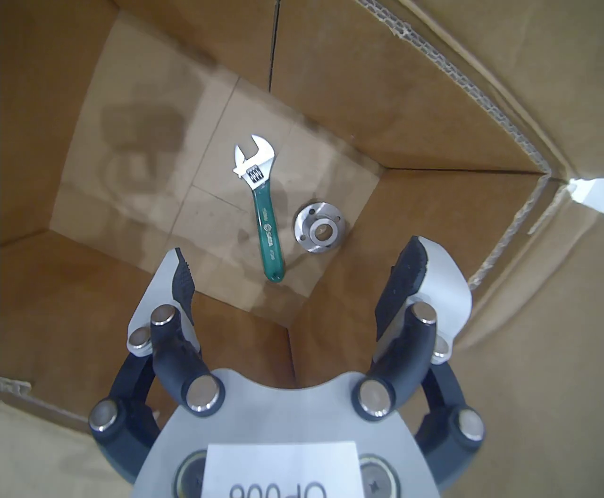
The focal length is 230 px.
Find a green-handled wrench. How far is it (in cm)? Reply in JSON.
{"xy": [263, 221], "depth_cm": 23.8}
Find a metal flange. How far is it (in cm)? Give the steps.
Position in the image: (306, 231)
Opposite edges: (294, 231), (345, 223)
Size in the image = sqrt((345 - 294)^2 + (231 - 223)^2) = 52 px
Physical size: about 5.7 cm
Depth = focal length * physical size / size in the image = 230 * 5.7 / 52 = 25.2 cm
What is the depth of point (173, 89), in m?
0.198
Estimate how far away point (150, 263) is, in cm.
24.8
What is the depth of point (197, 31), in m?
0.152
